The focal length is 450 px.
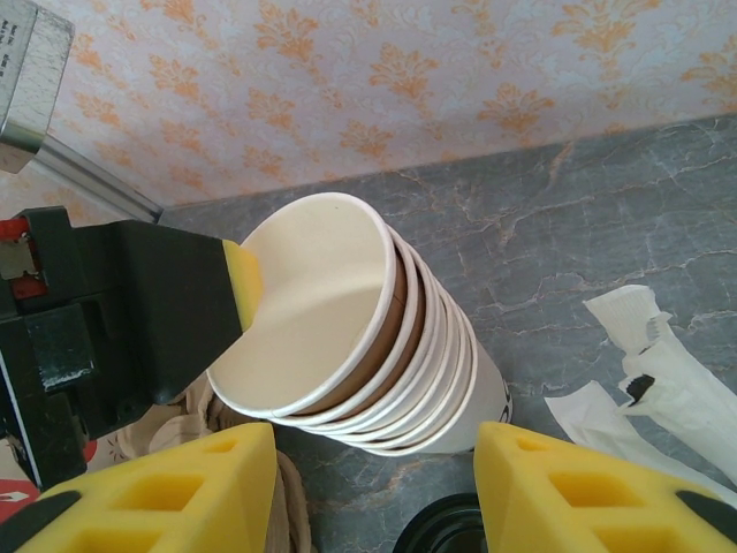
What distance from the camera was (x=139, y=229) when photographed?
5.43 inches

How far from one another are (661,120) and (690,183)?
0.062 meters

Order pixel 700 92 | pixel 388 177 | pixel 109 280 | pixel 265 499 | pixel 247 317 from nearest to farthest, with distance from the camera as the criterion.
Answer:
pixel 265 499
pixel 109 280
pixel 247 317
pixel 700 92
pixel 388 177

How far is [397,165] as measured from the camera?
1.491 ft

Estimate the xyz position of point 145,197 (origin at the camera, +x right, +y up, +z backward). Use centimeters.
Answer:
(-34.5, 11.4, -67.9)

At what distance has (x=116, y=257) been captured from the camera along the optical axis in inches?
5.38

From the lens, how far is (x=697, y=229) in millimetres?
289

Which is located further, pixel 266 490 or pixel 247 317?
pixel 247 317

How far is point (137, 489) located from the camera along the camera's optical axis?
0.223ft

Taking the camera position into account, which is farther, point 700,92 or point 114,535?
point 700,92

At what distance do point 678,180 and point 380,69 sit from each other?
233 mm

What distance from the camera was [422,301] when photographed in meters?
0.167

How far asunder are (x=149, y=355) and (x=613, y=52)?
0.329 m

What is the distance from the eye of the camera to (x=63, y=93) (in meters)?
0.485

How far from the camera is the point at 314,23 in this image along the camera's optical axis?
0.332 meters

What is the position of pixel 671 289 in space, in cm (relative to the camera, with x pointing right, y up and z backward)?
(18.8, -1.1, -28.1)

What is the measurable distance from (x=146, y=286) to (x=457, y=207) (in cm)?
29.9

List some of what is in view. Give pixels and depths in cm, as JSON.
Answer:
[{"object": "wrapped utensil", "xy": [656, 369], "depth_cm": 10.5}]
